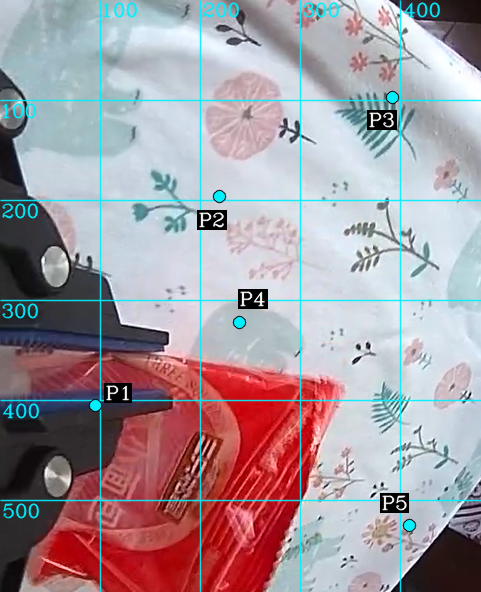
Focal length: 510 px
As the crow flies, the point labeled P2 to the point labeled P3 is 6 cm.
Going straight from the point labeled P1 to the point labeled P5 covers 22 cm.
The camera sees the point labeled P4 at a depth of 16 cm.
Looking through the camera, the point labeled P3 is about 14 cm away.
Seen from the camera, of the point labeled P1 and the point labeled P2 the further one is the point labeled P2.
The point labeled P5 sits 24 cm from the camera.
